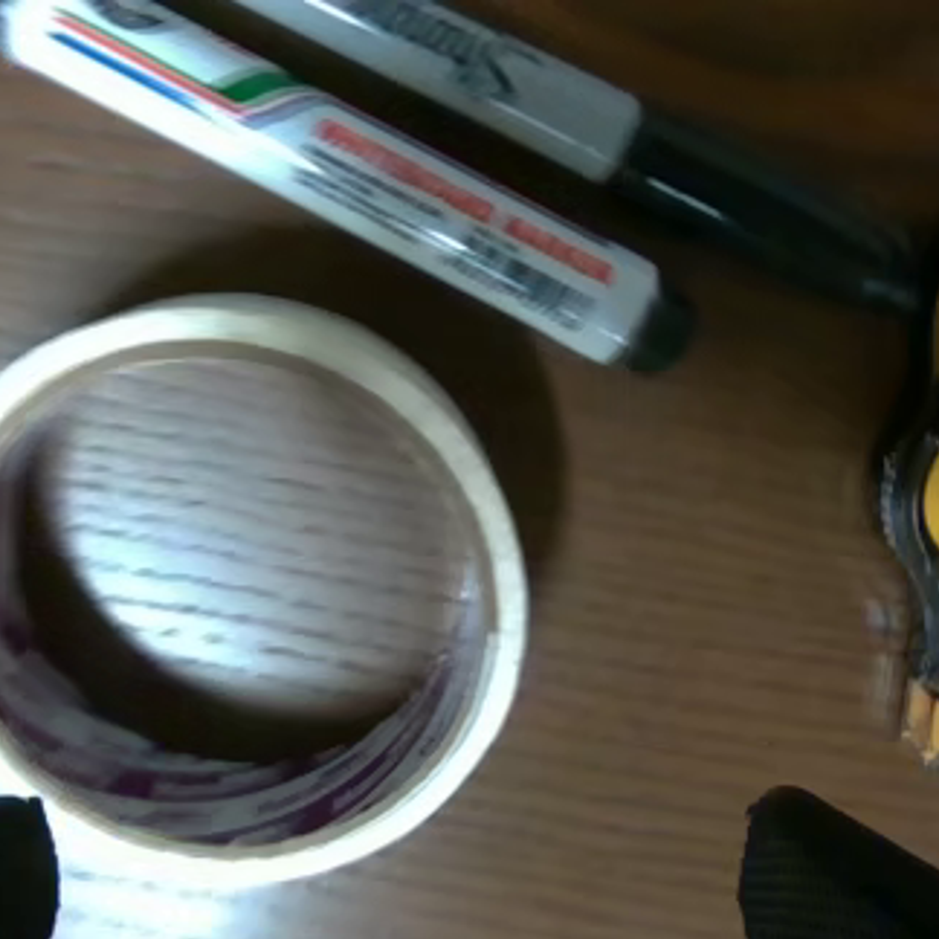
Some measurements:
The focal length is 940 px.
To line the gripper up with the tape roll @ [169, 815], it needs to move 0.036 m left.
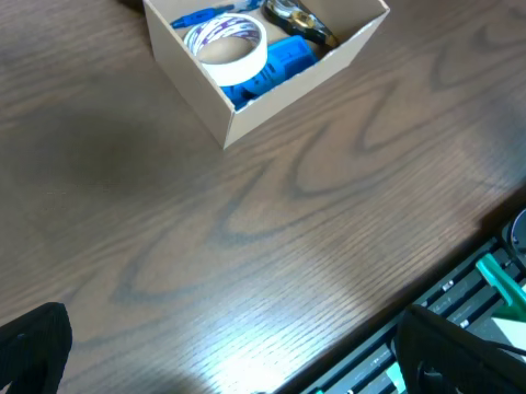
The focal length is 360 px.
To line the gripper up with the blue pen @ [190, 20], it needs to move 0.044 m left.
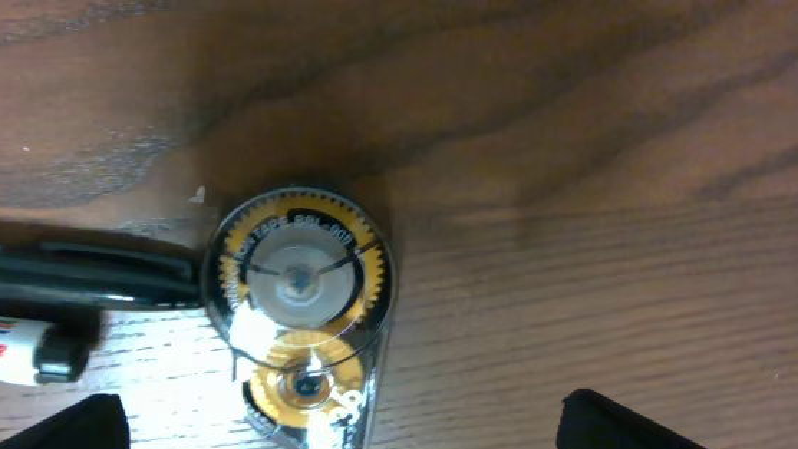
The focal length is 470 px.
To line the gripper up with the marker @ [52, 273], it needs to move 0.069 m left.
